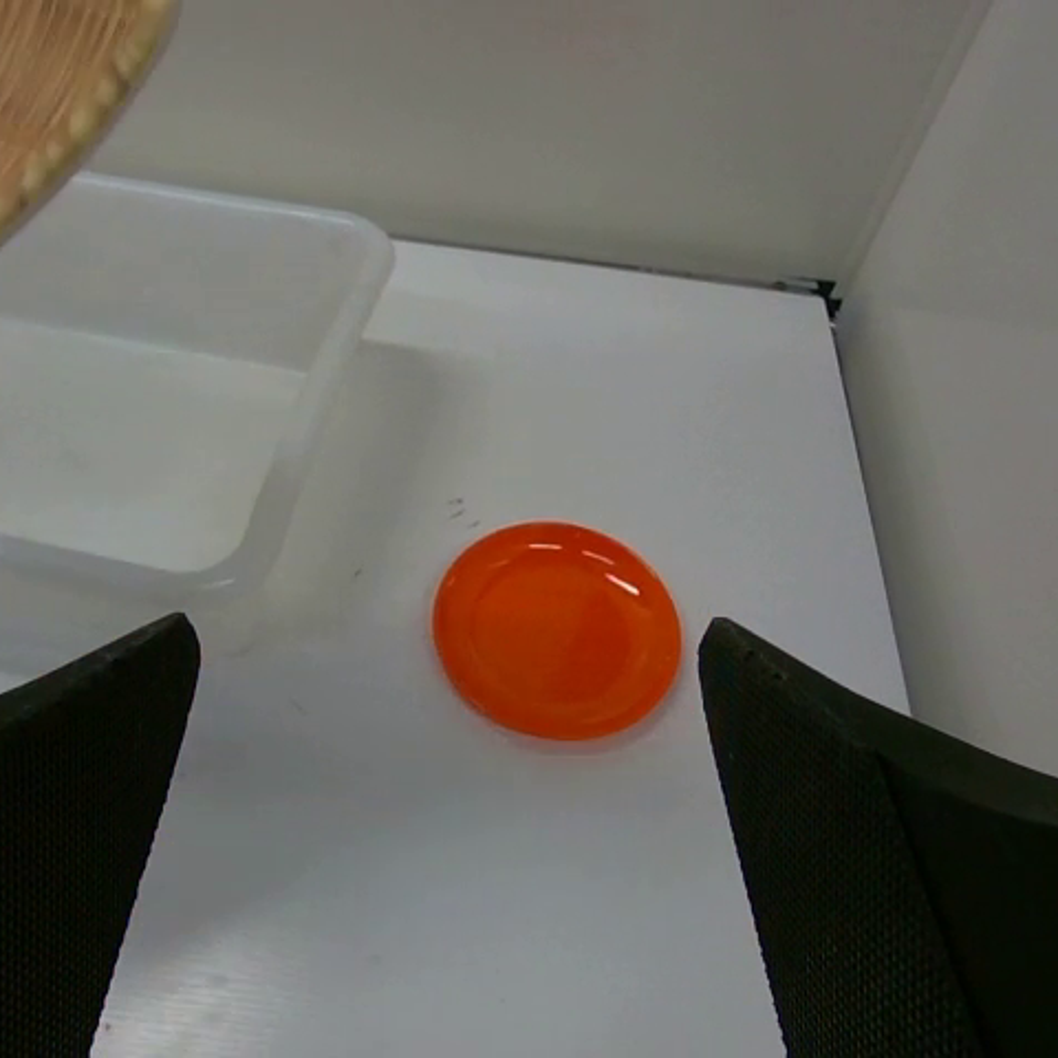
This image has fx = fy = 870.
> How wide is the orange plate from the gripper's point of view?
Around 0.153m
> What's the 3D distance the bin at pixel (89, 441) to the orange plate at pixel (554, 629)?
Around 0.346m
